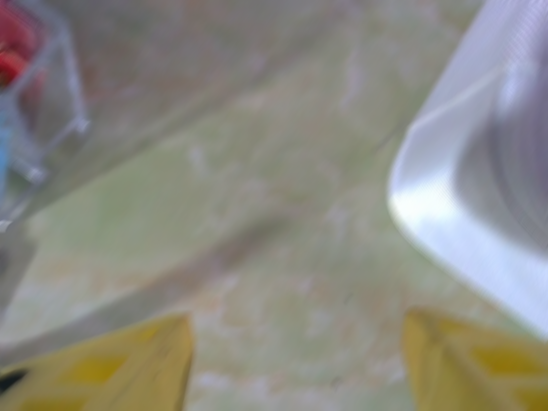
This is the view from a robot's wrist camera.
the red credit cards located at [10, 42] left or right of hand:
left
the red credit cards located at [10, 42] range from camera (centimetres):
13.1
